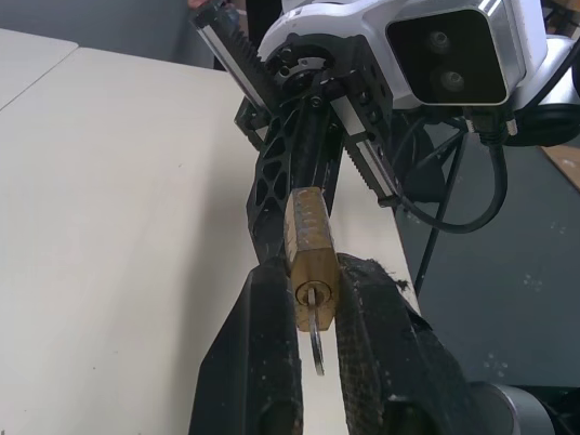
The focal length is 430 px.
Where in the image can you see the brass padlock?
(312, 252)

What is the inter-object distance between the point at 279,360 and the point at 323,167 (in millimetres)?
101

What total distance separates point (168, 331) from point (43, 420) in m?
0.076

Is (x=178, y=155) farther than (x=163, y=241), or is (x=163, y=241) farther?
(x=178, y=155)

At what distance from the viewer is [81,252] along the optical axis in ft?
0.924

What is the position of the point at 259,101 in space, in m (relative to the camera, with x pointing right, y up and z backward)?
(-0.012, 0.045, -0.167)

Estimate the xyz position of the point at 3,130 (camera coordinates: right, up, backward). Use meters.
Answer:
(-0.259, 0.079, -0.376)

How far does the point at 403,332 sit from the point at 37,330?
0.764ft

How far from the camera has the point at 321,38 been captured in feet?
0.545

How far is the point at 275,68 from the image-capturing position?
6.67 inches

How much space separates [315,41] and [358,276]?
113mm

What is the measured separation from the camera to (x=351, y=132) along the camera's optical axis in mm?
169

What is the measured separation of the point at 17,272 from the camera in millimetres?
259

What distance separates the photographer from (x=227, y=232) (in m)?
0.326

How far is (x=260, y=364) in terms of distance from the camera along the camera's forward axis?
0.063 metres

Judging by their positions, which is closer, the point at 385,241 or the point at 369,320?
the point at 369,320

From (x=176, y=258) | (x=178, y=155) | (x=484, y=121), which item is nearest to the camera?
(x=484, y=121)

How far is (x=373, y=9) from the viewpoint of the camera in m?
0.159
